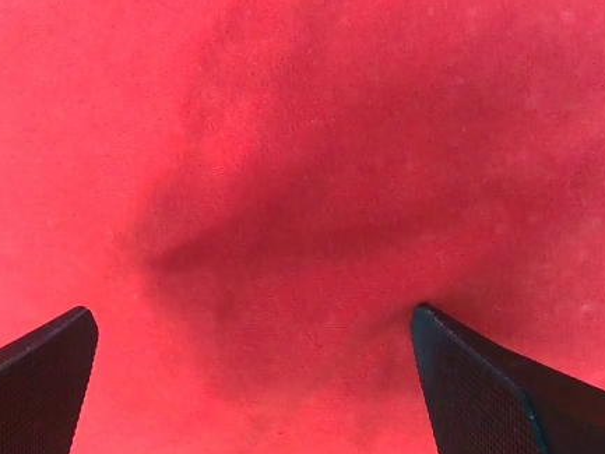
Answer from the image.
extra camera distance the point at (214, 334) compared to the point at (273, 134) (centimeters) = 2.6
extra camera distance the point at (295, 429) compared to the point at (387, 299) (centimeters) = 2.3
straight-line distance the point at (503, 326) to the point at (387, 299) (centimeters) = 3.1
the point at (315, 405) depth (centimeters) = 16.9
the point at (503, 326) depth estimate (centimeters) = 14.7
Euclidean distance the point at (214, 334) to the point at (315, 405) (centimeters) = 3.8
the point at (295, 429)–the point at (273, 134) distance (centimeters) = 9.5
